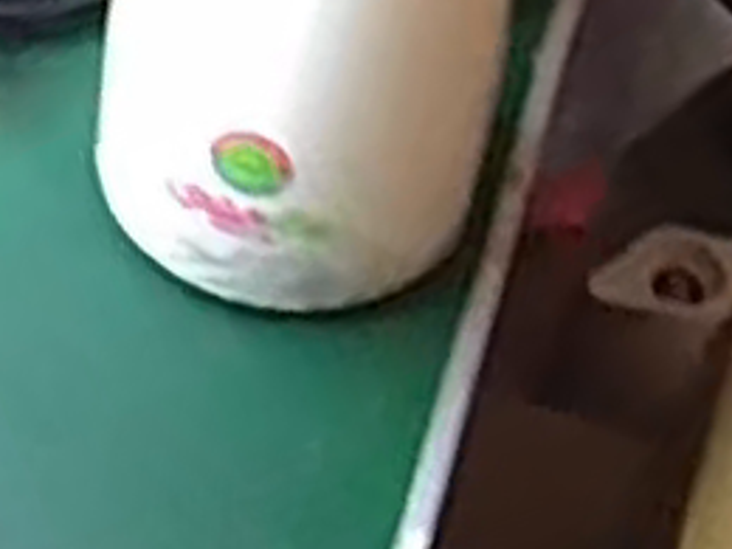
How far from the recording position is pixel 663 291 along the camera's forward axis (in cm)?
179.0

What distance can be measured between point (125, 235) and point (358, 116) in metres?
0.126

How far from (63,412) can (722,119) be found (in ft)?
5.239

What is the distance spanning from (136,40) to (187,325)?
0.113 metres

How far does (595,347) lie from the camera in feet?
5.368

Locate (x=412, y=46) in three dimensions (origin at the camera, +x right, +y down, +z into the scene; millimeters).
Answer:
(16, -82, 670)

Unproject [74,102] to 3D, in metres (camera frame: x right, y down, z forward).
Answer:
(-0.124, -0.073, 0.781)

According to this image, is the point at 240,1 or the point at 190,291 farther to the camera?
the point at 190,291

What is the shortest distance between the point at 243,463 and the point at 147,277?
9.1 centimetres

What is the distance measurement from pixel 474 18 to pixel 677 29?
0.760m

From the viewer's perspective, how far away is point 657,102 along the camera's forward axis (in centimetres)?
144.6

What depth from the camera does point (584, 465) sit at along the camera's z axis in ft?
4.667

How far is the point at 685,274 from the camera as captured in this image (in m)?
1.786

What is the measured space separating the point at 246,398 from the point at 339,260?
65 mm

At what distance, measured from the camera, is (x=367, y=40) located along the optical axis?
2.122ft

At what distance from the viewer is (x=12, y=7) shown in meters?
0.808

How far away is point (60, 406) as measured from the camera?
69.1 cm

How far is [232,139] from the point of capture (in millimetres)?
671

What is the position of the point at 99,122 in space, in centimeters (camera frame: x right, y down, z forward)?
(-10.9, -6.2, 75.5)
